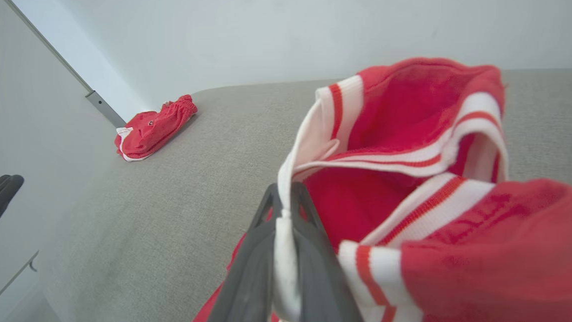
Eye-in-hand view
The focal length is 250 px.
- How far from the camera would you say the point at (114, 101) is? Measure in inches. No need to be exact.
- 43 in from the camera.
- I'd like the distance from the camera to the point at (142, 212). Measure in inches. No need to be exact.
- It's about 13 in away.
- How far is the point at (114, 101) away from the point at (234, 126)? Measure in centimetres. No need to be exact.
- I get 98 cm.
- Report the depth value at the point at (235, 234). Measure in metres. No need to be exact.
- Roughly 0.24 m from the viewpoint.
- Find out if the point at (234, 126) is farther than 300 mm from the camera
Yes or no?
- yes
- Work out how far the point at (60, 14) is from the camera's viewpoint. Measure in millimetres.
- Looks like 919 mm.
